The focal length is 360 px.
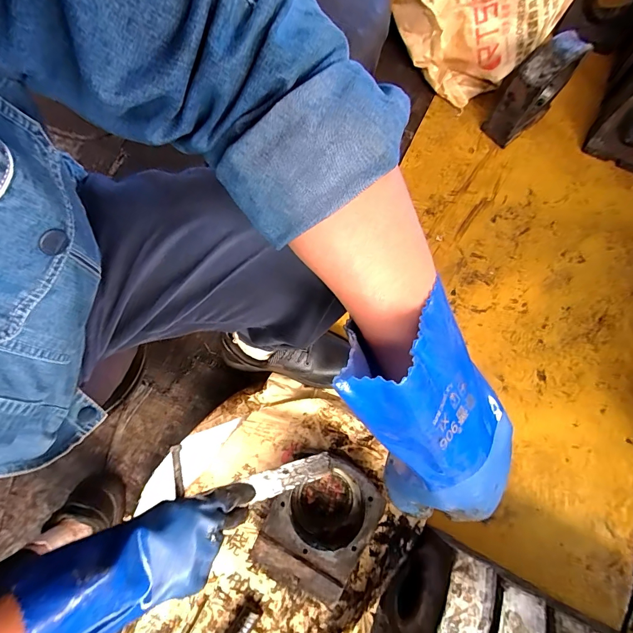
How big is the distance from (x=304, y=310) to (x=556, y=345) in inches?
24.23

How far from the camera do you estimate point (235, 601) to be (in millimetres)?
573

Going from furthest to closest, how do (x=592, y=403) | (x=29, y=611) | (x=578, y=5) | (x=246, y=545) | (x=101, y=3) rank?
(x=578, y=5) → (x=592, y=403) → (x=246, y=545) → (x=29, y=611) → (x=101, y=3)

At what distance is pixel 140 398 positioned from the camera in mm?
658

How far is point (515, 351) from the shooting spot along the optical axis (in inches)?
26.99

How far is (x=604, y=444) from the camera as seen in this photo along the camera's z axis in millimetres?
633

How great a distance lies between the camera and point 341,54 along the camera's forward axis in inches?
7.16

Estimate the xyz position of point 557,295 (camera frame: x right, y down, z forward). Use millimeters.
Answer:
(472, -41, 704)

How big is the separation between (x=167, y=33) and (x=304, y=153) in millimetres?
76

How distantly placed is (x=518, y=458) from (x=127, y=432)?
69.8cm

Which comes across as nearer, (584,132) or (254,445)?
(254,445)

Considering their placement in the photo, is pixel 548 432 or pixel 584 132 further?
pixel 584 132

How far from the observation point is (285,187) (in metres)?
0.192

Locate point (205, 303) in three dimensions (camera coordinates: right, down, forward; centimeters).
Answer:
(-9.7, -1.1, 31.5)

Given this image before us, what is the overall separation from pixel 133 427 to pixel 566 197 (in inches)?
37.88

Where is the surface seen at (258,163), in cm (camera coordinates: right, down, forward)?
(-3.1, -8.1, 19.1)

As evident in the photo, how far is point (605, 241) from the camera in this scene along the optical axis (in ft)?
2.363

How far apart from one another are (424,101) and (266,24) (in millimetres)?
813

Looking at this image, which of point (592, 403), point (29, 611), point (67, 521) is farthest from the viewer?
point (592, 403)

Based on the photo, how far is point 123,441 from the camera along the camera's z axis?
642 millimetres

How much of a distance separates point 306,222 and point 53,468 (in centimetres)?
69.2

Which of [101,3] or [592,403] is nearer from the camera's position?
[101,3]

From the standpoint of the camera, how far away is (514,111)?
27.55 inches
